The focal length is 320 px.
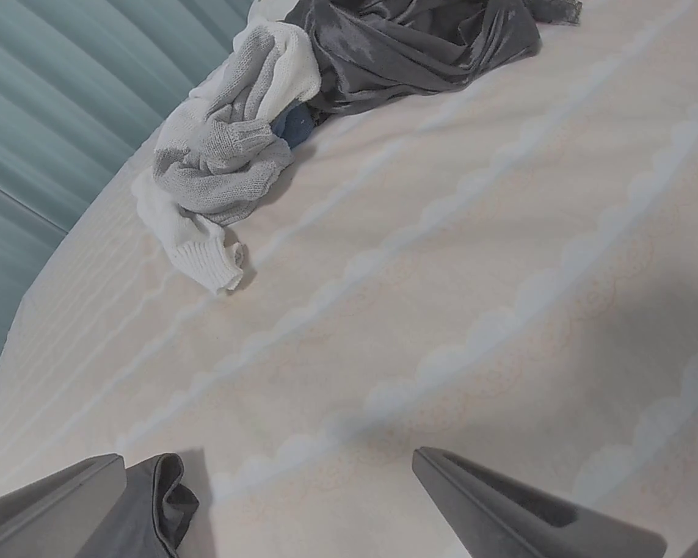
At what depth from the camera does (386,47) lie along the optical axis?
8.79 inches

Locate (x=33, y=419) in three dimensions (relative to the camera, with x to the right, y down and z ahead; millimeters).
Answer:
(-514, 238, 326)

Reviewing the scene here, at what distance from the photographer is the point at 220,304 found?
0.24 m

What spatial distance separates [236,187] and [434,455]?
251 mm

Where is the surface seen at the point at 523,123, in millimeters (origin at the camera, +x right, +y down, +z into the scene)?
(121, -102, 198)

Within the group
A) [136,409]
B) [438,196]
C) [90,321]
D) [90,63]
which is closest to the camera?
[438,196]

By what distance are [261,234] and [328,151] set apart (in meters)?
0.10

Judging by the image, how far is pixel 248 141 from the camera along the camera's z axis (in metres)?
0.24

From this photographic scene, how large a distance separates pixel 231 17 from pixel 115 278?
1284mm

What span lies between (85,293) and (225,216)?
1.318ft

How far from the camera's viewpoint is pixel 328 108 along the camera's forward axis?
293 mm

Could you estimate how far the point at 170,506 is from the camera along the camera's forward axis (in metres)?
0.14

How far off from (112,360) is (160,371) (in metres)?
0.11

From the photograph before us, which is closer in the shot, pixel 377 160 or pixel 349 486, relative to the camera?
pixel 349 486

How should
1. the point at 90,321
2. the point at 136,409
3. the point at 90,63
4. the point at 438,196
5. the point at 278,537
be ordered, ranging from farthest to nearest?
1. the point at 90,63
2. the point at 90,321
3. the point at 136,409
4. the point at 438,196
5. the point at 278,537

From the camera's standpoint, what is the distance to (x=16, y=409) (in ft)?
1.27

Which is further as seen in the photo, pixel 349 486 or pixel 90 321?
pixel 90 321

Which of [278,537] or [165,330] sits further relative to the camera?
[165,330]

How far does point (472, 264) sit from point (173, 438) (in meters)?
0.23

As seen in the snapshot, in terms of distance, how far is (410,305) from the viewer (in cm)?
17.1

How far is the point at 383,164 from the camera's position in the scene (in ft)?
0.78

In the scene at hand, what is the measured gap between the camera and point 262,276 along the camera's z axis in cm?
23.7

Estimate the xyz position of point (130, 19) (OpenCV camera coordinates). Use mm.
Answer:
(-776, -1069, 851)
